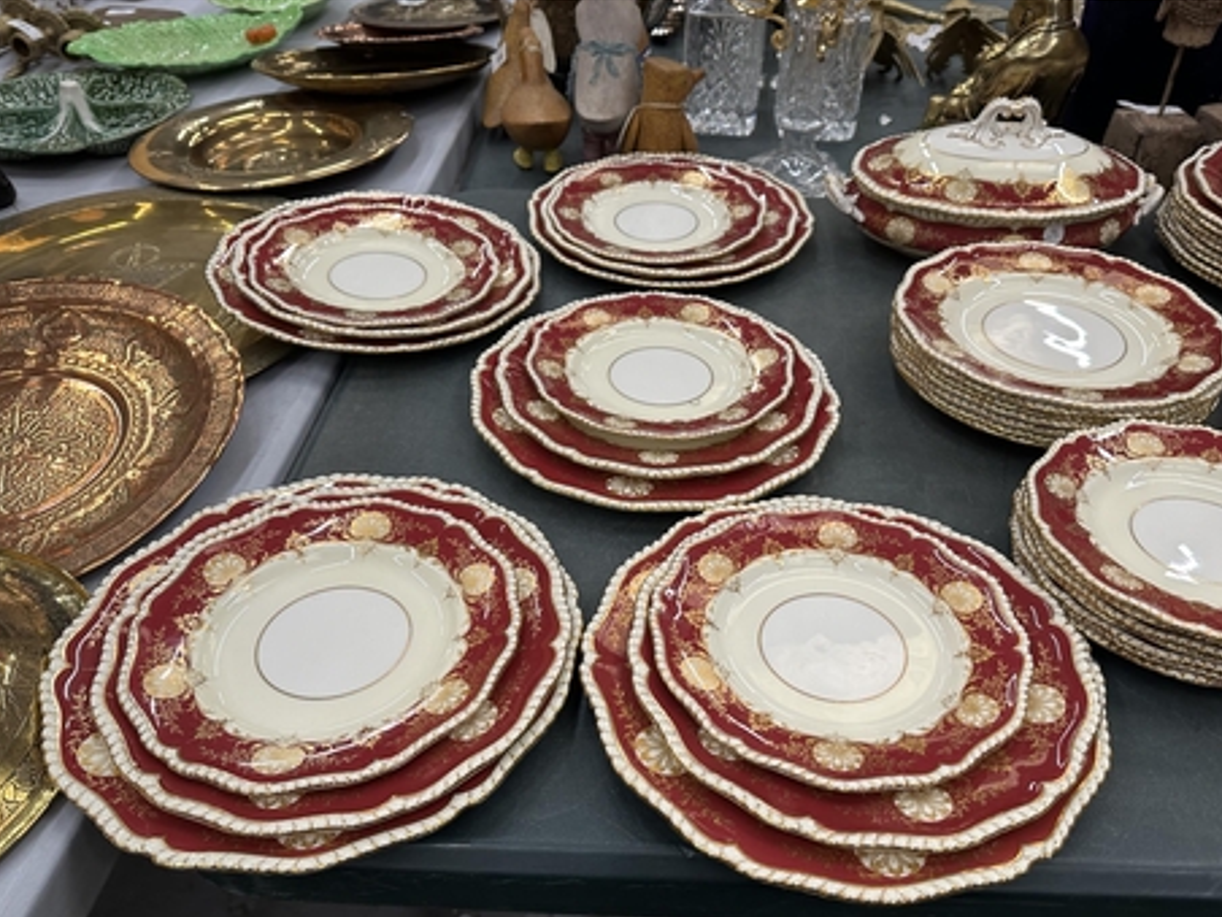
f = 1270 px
In real life, the green glazed dish at 185,41 is about 0.25 m long.
Between the tureen lid at 998,169 and the gold charger plate at 266,142, the physically larger object is the gold charger plate.
Of the gold charger plate at 266,142 and the tureen lid at 998,169, the one in front from the camera's view is the tureen lid.
